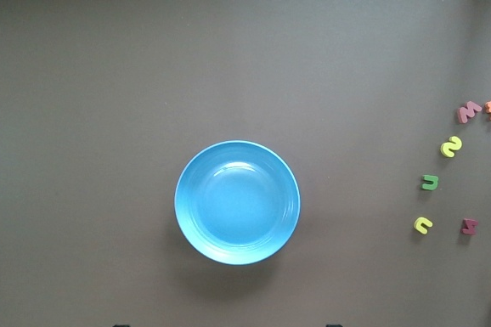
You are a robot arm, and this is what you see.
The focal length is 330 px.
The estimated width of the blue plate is 19.8cm.
